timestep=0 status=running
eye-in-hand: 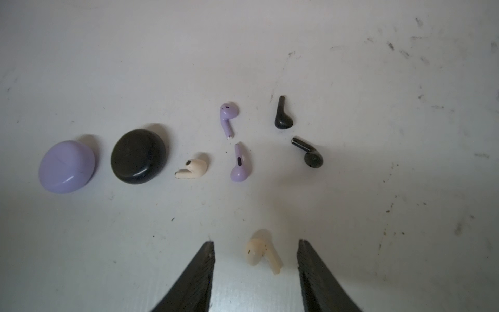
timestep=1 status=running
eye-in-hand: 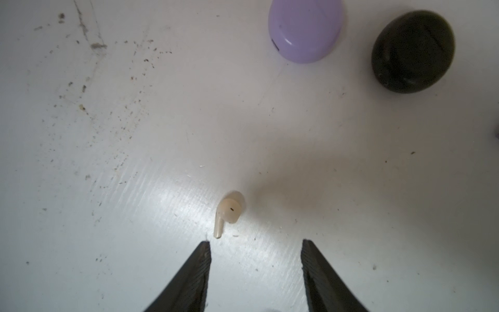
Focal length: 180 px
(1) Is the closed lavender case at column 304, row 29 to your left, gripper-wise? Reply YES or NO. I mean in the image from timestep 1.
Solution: NO
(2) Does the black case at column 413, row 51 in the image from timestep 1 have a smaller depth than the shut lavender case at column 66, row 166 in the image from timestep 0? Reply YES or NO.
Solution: YES
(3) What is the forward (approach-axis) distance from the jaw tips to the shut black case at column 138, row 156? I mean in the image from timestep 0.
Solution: 7.9 cm
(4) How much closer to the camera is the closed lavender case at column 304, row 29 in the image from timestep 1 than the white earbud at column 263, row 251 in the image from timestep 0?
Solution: 3.0 cm
